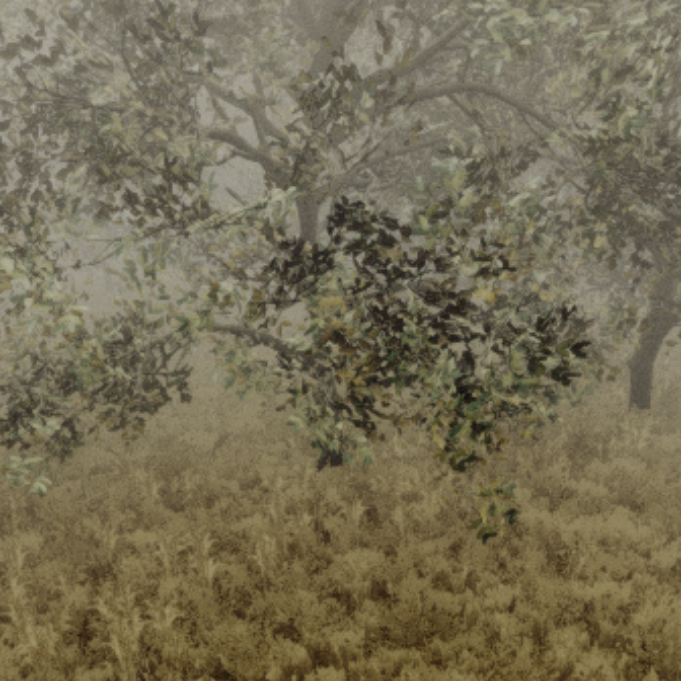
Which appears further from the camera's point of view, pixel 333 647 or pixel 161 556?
pixel 161 556

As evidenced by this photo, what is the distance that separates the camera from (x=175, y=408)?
1393 centimetres

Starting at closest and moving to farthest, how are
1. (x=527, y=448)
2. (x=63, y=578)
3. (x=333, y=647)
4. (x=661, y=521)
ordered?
(x=333, y=647) < (x=63, y=578) < (x=661, y=521) < (x=527, y=448)

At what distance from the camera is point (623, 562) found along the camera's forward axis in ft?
24.2

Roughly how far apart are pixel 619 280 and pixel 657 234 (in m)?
7.54

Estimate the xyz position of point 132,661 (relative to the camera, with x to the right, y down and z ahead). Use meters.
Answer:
(-2.00, 3.11, 5.86)

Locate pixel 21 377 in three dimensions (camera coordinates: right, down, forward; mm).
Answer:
(-4499, 603, 9241)

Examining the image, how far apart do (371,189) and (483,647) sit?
8822mm

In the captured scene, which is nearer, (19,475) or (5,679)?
(5,679)

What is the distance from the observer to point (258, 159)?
9318mm

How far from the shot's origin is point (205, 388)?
49.5 ft

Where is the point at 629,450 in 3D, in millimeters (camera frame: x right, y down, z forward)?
(4825, 1903, 10589)

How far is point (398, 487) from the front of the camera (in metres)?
9.13

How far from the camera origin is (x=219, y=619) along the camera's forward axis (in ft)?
21.1

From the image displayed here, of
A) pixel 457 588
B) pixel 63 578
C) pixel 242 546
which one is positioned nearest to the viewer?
pixel 63 578

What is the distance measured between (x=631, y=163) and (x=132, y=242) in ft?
20.3

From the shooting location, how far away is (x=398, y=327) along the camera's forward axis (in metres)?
6.28

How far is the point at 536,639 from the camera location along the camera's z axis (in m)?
6.53

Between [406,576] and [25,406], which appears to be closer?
[406,576]

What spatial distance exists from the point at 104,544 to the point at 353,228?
5234 millimetres

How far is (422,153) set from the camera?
11773mm

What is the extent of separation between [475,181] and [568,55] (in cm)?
239

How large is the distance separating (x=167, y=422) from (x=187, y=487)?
4.29m
